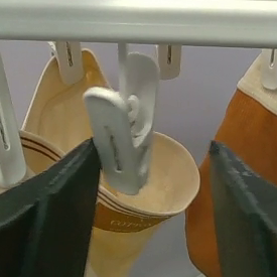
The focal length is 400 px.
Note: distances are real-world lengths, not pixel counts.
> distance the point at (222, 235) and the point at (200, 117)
36.5 cm.
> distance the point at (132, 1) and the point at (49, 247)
6.5 cm.
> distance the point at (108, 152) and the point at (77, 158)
1.3 cm.
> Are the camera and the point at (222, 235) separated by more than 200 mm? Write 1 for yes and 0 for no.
0
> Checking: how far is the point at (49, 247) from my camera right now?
9.3 cm.
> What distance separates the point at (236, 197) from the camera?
9.2 cm.
